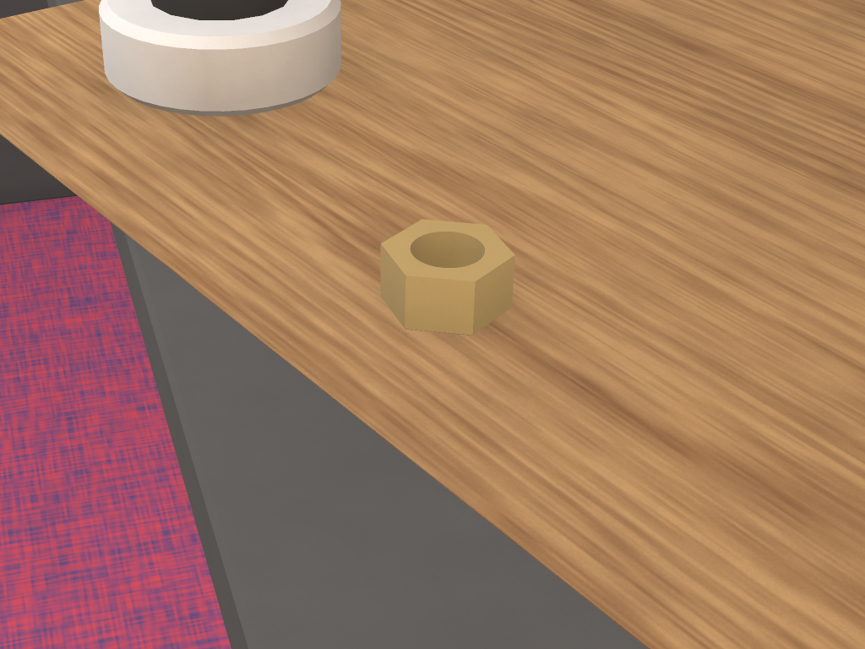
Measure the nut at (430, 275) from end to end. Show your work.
Actual size: about 4.4 cm
Edge pixels: (380, 271), (512, 282)
Size in pixels = sqrt((512 - 380)^2 + (282 - 271)^2) = 132 px
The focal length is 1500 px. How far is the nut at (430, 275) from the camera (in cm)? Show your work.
Depth = focal length * actual size / size in pixels = 1500 * 4.4 / 132 = 50.0 cm
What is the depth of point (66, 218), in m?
2.034
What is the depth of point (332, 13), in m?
0.639
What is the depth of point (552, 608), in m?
0.379
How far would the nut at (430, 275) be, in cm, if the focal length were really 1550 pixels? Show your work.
Depth = focal length * actual size / size in pixels = 1550 * 4.4 / 132 = 51.7 cm
